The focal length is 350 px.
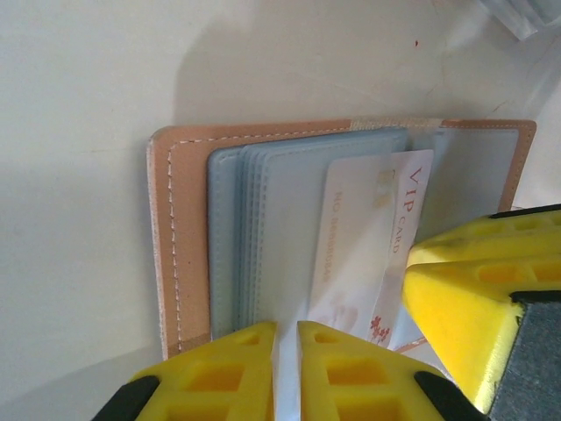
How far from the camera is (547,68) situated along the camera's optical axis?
0.600 feet

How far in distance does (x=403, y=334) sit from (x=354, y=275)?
5.5 centimetres

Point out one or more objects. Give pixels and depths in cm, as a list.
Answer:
- card (368, 237): 10.8 cm

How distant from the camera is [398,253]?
4.88 inches

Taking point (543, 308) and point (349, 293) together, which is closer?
point (543, 308)

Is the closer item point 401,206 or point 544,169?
point 401,206

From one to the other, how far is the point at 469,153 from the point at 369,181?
0.062m

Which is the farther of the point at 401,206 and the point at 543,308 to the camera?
the point at 401,206

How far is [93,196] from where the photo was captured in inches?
2.53

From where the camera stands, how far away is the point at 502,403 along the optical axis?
3.41 inches

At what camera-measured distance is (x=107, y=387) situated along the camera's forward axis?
79 mm

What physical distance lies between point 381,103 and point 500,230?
0.064m

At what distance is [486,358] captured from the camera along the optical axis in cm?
8.4

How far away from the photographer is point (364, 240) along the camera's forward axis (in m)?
0.107

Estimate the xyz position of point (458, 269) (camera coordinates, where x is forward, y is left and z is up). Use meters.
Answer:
(0.101, -0.052, -0.018)

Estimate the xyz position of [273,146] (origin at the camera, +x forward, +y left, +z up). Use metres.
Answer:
(0.075, 0.002, 0.014)

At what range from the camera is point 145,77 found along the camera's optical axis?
63mm

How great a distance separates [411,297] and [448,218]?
4.9 centimetres
